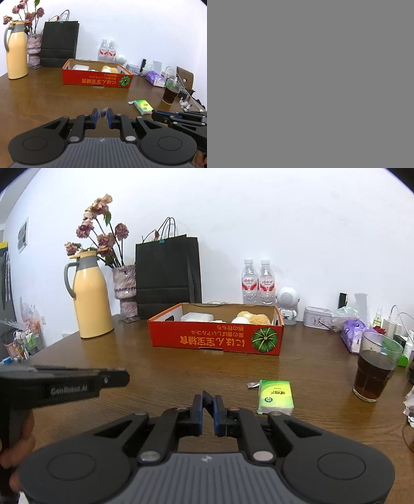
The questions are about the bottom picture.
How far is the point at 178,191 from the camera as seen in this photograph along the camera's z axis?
1.972 feet

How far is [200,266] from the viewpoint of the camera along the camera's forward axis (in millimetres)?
728

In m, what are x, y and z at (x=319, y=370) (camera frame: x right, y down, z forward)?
(0.233, 0.033, 0.357)

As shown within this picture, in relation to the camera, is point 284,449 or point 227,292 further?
point 227,292

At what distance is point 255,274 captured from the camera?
25.34 inches

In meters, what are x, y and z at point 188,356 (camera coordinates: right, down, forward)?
(-0.046, 0.006, 0.433)

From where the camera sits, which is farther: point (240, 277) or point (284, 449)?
point (240, 277)

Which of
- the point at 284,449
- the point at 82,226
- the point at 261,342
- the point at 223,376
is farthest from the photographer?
the point at 82,226

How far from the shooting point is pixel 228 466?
0.170 feet

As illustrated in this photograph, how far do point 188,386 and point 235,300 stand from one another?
1.697 ft

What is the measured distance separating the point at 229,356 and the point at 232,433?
0.34 metres

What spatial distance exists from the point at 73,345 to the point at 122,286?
0.34m

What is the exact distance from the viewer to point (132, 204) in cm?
67.2

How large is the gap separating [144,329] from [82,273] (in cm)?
31.0

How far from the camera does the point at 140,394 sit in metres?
0.31

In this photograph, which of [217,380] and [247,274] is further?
[247,274]

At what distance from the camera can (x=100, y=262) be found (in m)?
0.85

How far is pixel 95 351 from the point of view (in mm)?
487

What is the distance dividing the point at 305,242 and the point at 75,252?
3.244 ft

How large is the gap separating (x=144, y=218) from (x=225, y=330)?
0.72 metres

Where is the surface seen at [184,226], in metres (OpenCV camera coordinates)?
(-0.102, -0.532, 0.670)

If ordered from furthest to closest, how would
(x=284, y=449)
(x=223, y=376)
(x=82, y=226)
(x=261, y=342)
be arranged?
1. (x=82, y=226)
2. (x=261, y=342)
3. (x=223, y=376)
4. (x=284, y=449)

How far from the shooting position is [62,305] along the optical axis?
3.713ft
